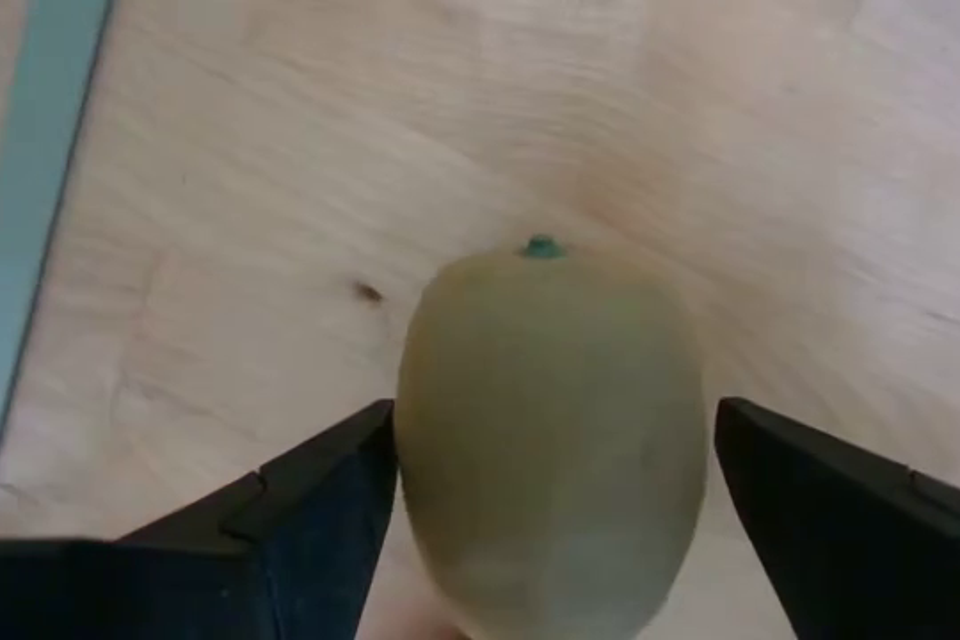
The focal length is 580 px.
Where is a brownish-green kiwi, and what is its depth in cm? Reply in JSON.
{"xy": [552, 432], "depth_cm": 8.6}
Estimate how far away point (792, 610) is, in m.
0.083
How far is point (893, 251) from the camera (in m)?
0.107
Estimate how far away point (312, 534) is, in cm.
6.9
